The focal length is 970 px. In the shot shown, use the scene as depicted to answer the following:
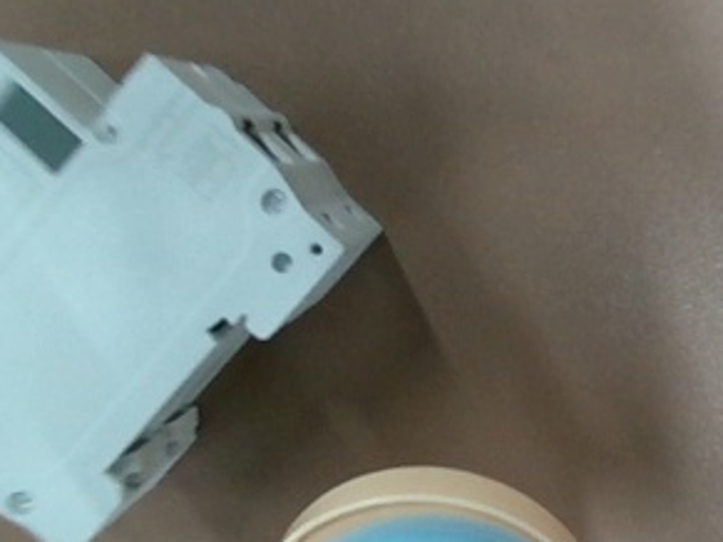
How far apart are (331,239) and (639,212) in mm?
61

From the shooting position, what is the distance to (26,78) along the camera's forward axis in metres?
0.157

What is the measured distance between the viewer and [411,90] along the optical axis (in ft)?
0.589

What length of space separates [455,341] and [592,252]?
31 mm

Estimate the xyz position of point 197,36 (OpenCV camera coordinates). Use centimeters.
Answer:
(-3.0, -4.4, 18.6)

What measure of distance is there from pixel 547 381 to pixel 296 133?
67 mm

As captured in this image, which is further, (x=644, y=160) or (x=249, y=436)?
(x=249, y=436)

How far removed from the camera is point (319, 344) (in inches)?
7.46

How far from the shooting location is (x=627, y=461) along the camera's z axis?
18.1 centimetres

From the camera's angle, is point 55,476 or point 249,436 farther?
point 249,436

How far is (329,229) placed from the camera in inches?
6.04

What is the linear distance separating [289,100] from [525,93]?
44 millimetres

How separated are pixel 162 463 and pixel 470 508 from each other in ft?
0.226

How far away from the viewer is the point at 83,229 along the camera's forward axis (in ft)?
0.519

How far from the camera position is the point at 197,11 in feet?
0.608

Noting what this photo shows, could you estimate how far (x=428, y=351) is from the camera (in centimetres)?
18.6

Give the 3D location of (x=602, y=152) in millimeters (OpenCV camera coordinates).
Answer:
(45, -22, 174)

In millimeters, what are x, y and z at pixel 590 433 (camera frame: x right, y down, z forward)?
(44, 32, 182)

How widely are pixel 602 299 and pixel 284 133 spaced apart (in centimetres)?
6.6

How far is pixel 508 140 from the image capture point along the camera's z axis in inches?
6.98
